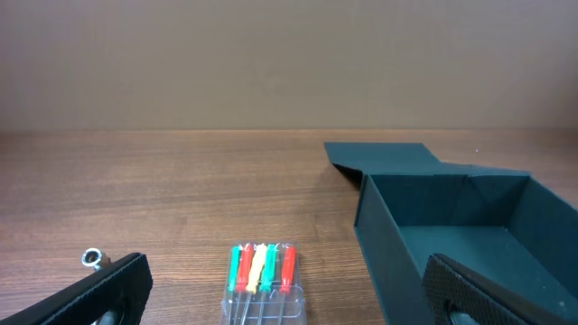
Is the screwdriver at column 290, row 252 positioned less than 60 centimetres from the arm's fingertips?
yes
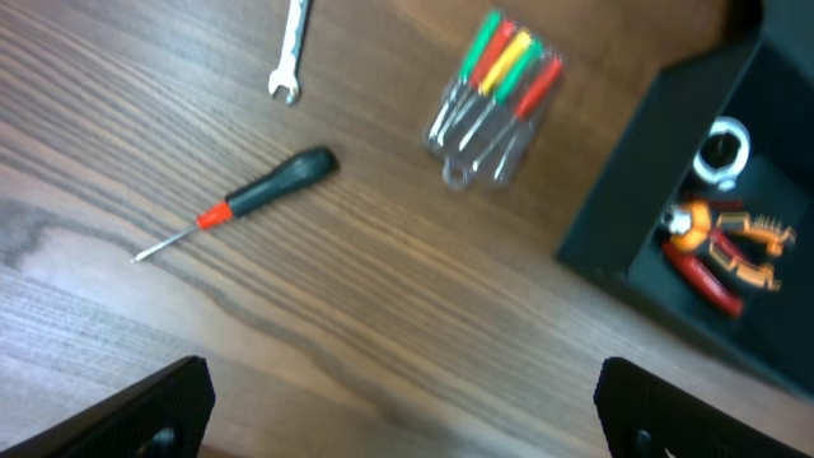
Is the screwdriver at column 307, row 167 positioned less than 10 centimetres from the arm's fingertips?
no
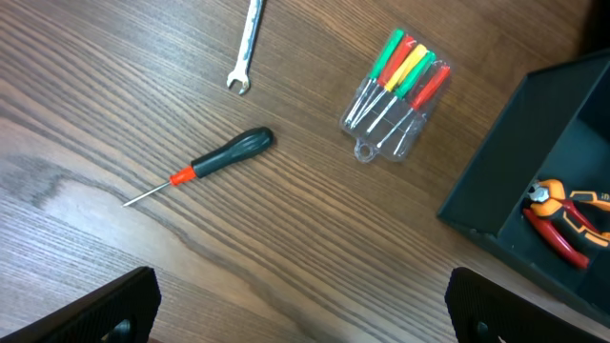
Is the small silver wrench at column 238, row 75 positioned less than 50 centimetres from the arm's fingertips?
yes
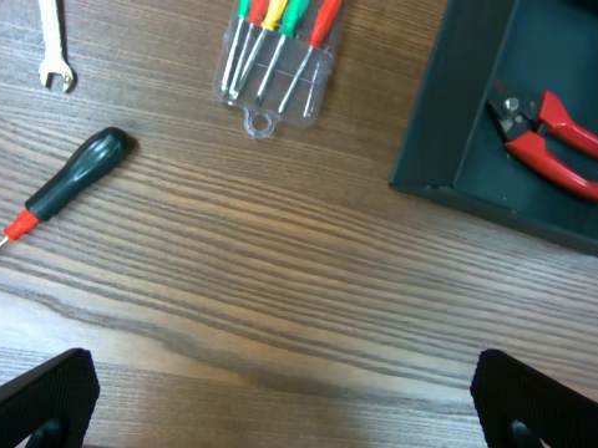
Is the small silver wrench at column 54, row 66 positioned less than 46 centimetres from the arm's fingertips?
yes
